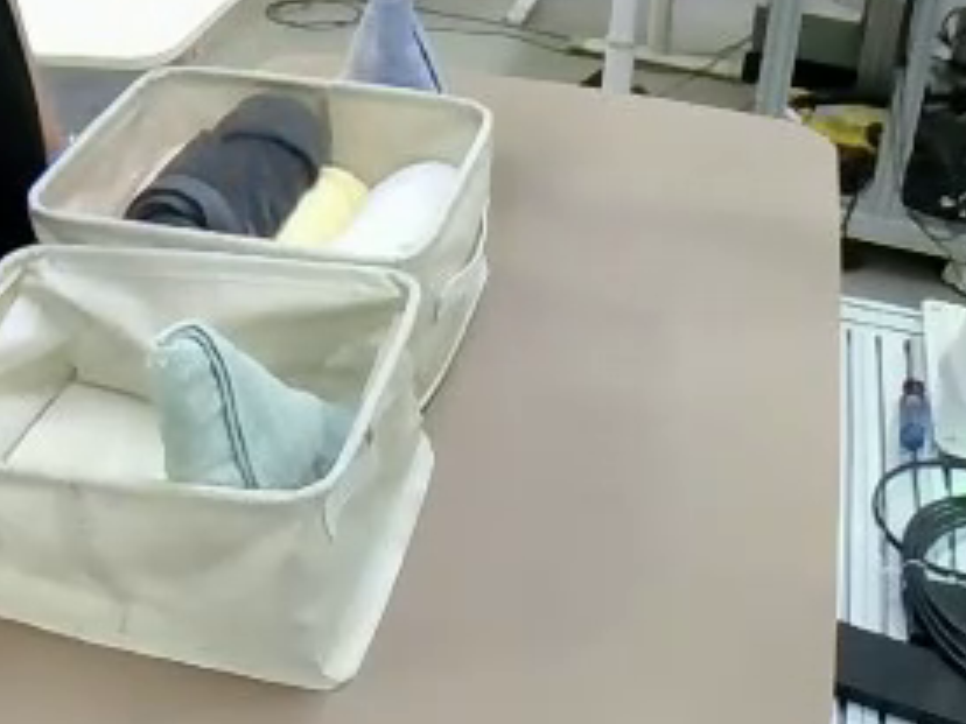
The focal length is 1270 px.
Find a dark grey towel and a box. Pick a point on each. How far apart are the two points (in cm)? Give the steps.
Dark grey towel: at (243, 176), depth ≈ 81.9 cm
Box: at (204, 585), depth ≈ 64.5 cm
Gap across the image ≈ 26.3 cm
Depth gap = 81.9 - 64.5 = 17.4 cm
Straight-line distance = √(gap across the image² + depth gap²) = √(26.3² + 17.4²) = 31.5 cm
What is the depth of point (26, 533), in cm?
65.4
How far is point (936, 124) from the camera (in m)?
2.732
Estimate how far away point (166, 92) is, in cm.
94.2
